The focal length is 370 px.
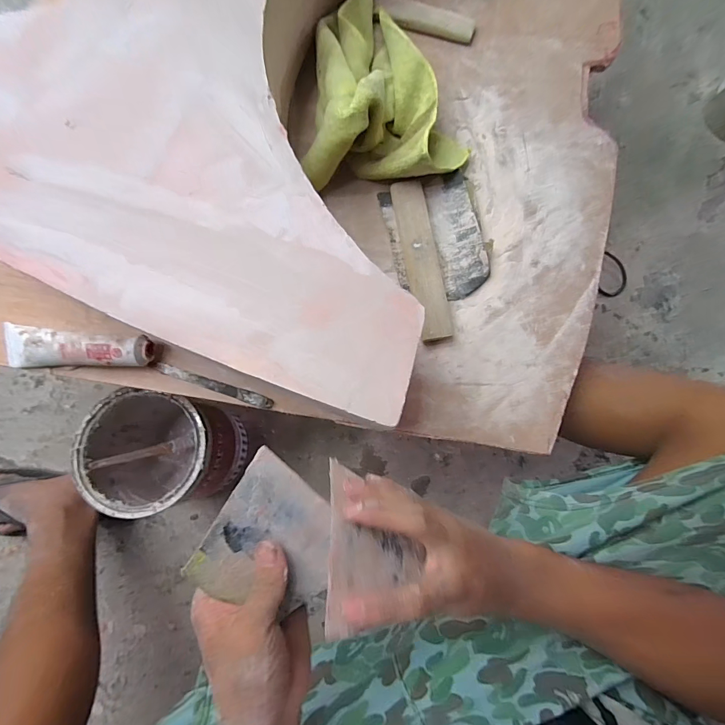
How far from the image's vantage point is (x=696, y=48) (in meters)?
0.841

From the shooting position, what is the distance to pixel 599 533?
1.114 feet

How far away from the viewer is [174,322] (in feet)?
0.994

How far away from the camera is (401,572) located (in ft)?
0.897

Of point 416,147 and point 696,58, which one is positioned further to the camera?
point 696,58

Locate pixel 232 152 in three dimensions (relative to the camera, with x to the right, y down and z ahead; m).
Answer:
(-0.114, -0.185, 0.327)

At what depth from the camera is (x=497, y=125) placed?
19.27 inches

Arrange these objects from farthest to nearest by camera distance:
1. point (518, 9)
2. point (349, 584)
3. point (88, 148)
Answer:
point (518, 9), point (88, 148), point (349, 584)

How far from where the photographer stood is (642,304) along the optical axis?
726 millimetres

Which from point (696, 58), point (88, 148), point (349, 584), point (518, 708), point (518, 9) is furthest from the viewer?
point (696, 58)

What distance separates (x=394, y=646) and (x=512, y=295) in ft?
1.294

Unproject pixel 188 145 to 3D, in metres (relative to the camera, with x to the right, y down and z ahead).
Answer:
(-0.155, -0.194, 0.331)

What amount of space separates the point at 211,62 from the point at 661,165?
34.87 inches

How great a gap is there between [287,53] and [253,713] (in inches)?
24.96

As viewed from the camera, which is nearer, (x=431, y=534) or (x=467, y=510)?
(x=431, y=534)

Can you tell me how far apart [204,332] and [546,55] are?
0.583 meters

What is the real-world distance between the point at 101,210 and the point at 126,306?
9.4cm

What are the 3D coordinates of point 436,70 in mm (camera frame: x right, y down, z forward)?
(101, -400, 507)

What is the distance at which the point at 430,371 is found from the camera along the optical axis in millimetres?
433

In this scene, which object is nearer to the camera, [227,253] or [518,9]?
[227,253]

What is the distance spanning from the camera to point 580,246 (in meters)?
0.453

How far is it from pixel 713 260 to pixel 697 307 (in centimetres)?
12.0

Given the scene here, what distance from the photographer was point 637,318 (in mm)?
722
